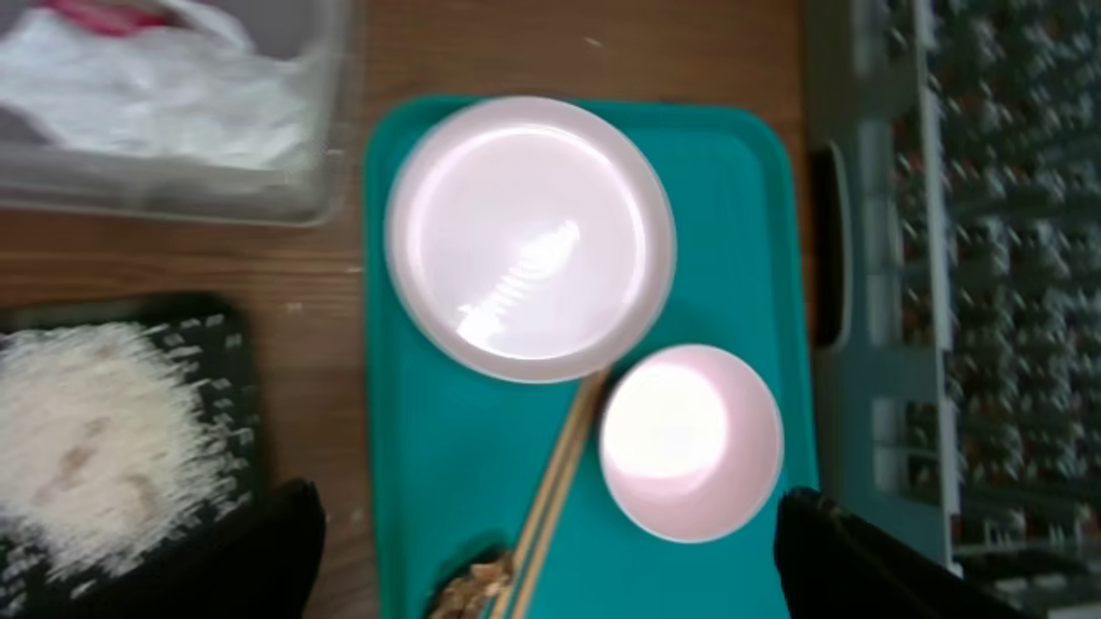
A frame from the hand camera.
Prompt: Compute the position of the white tissue relative to the camera in cm. Axis convention: x right, y up, z backward.
Response: -21.3, 12.1, -30.8

